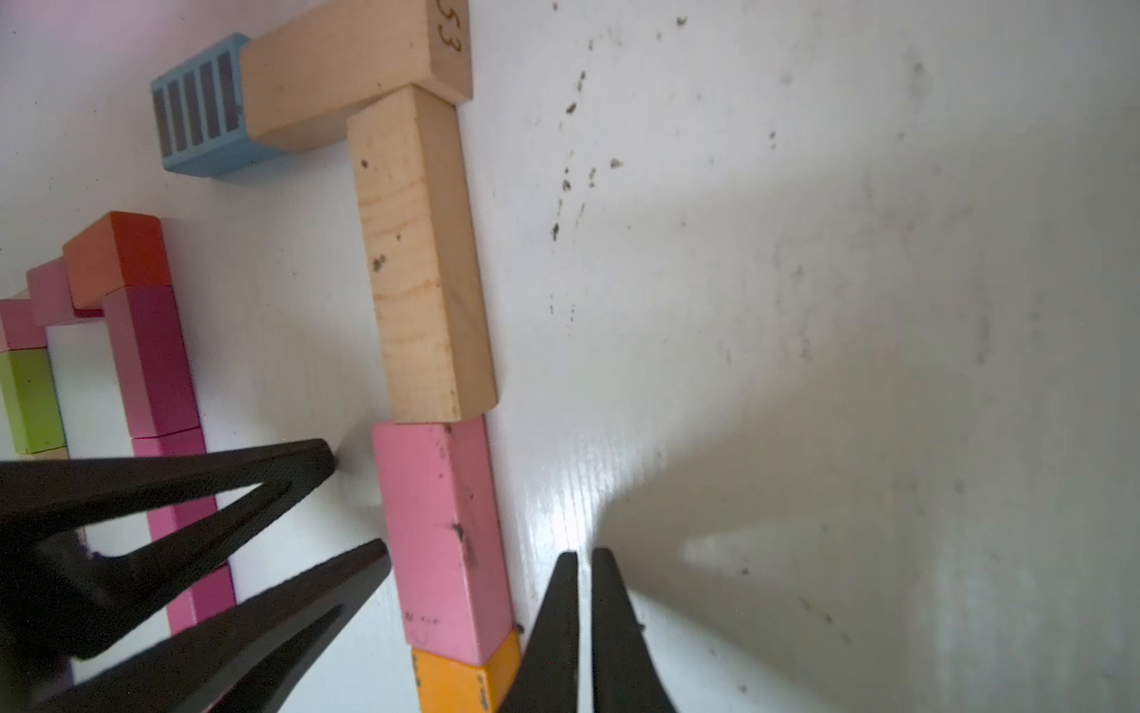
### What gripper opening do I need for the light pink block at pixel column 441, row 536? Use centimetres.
3.3

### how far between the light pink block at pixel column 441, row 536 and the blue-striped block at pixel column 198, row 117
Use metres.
0.151

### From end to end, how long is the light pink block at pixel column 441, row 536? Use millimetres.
61

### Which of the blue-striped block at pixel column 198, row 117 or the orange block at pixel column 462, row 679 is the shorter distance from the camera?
orange block

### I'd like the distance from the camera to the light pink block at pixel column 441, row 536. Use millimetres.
106

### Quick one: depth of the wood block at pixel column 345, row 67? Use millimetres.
102

